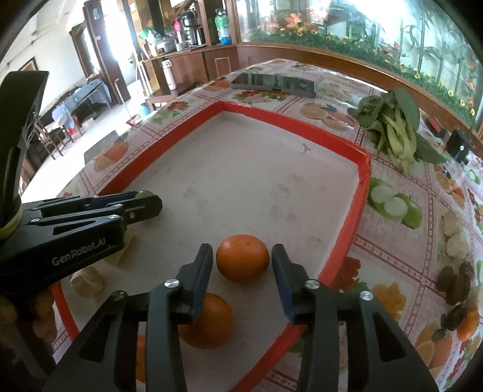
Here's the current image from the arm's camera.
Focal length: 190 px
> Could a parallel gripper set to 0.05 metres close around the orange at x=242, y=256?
yes
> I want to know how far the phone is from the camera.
0.303 metres
